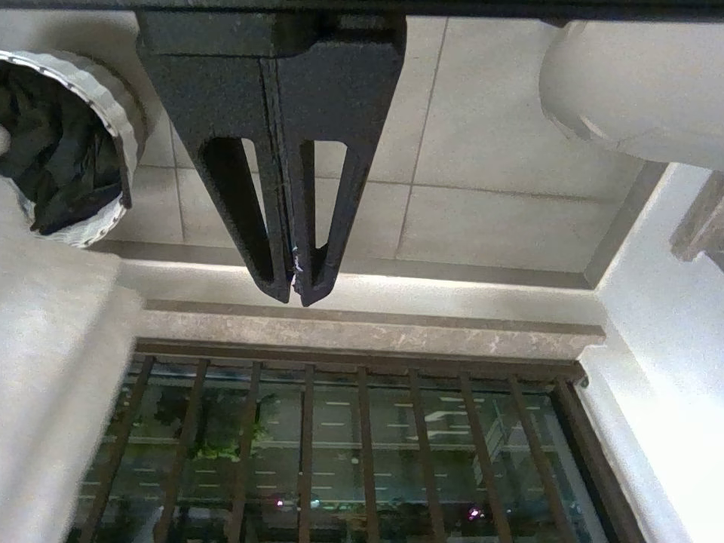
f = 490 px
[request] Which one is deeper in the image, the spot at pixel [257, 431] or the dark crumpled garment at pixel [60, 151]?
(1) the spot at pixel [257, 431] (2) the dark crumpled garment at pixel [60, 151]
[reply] 1
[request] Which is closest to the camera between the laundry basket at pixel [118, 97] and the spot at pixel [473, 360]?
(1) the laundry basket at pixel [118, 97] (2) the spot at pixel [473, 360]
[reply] 1
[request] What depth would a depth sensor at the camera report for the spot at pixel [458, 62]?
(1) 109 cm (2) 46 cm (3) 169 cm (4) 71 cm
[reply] 1
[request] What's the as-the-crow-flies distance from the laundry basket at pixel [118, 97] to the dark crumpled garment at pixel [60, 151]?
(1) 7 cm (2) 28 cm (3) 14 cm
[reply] 3
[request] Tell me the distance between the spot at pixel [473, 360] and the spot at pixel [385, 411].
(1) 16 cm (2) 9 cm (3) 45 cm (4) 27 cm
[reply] 4
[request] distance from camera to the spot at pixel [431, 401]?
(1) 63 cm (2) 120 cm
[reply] 2
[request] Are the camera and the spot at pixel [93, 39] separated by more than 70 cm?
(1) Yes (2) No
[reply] 1
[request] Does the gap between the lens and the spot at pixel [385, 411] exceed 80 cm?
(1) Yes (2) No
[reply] 1
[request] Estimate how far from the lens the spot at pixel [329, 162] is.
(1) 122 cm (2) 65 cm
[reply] 1
